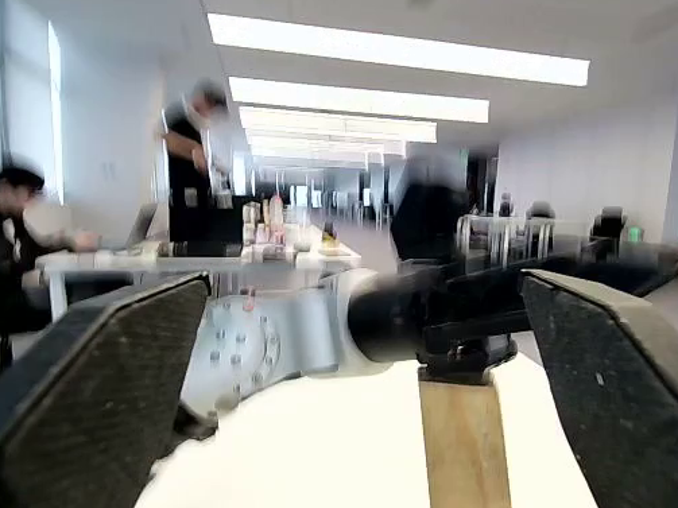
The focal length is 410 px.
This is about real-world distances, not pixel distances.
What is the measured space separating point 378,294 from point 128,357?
5.94 inches

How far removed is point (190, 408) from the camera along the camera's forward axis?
0.204m

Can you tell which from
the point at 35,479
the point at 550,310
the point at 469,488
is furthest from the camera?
the point at 469,488

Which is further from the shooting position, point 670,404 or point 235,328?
point 235,328

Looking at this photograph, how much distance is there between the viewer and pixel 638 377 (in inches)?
2.26

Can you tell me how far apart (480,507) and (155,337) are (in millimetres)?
164

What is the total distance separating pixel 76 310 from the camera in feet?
0.229

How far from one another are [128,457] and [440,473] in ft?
0.496

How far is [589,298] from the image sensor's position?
71 mm

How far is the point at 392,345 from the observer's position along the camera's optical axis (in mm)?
206

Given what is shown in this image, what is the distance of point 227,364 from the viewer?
0.211 metres

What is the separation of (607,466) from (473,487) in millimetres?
130

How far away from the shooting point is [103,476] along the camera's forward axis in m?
0.063

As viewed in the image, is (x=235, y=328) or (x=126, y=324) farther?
(x=235, y=328)

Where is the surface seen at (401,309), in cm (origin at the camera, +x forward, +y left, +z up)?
(19.8, -3.1, -2.7)

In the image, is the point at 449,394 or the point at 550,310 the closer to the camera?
the point at 550,310

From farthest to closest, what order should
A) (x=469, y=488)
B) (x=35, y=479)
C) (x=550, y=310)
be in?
(x=469, y=488) → (x=550, y=310) → (x=35, y=479)

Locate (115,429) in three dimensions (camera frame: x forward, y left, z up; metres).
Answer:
(0.066, 0.035, -0.028)

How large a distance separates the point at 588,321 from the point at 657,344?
1.2cm

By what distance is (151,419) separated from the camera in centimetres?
7.5

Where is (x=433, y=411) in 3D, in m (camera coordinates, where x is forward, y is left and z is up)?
(0.185, -0.043, -0.073)

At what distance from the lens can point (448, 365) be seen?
0.185 m

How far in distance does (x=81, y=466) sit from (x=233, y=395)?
159 mm
